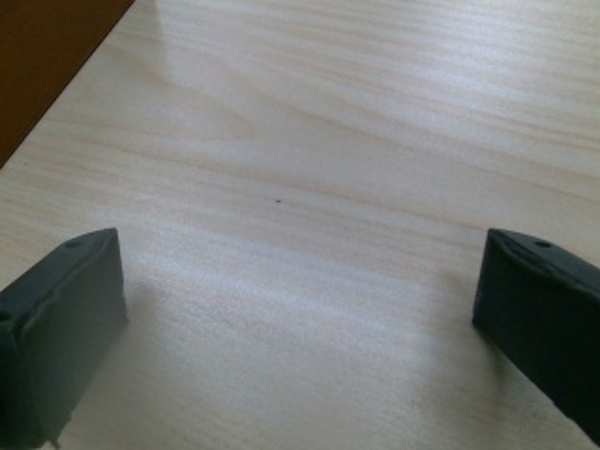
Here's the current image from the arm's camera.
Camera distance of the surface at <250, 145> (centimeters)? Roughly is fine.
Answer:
around 14 centimeters
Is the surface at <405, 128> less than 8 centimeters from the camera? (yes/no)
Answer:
no
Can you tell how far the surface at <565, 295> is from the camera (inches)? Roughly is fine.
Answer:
around 3 inches
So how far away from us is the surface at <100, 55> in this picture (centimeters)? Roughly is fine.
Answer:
around 16 centimeters
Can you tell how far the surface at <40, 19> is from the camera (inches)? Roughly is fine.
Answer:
around 5 inches
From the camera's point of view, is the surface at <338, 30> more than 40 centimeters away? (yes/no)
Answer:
no
